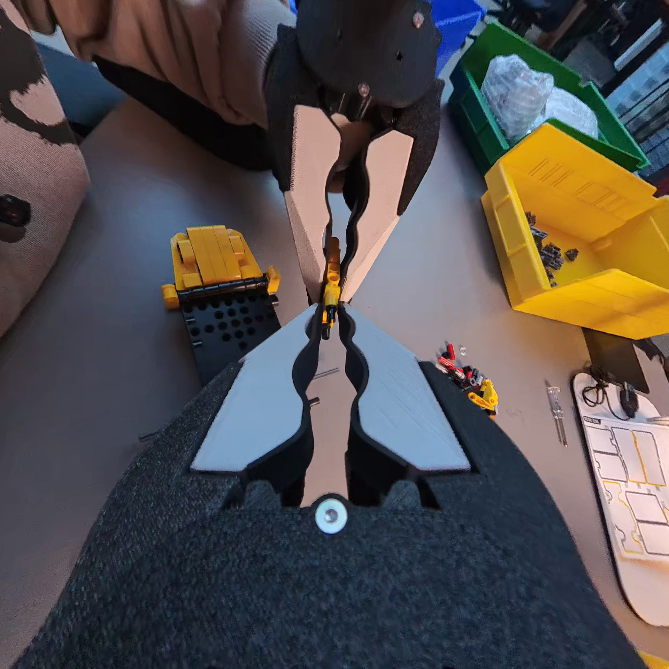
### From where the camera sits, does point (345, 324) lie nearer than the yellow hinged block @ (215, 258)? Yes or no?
yes

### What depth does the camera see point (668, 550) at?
Close to 10.4 in.

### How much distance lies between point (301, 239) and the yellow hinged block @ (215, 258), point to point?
Straight line: 2.6 in.

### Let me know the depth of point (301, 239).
Depth: 6.0 in.

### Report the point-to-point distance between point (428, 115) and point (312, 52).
2.6 in or so.

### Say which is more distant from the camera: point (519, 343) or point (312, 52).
Point (519, 343) is the more distant one.

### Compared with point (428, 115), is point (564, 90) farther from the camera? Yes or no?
yes

